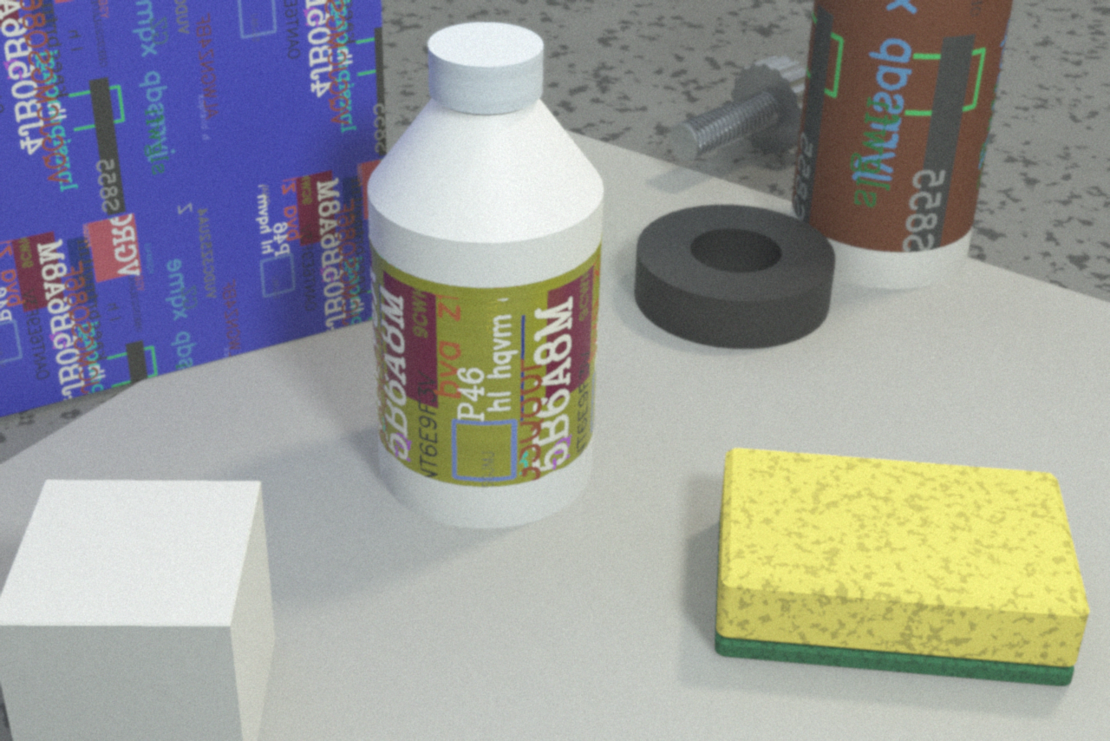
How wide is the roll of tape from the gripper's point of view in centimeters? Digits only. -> 6.7
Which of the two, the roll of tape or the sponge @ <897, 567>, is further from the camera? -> roll of tape
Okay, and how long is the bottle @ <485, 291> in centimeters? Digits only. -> 14.2
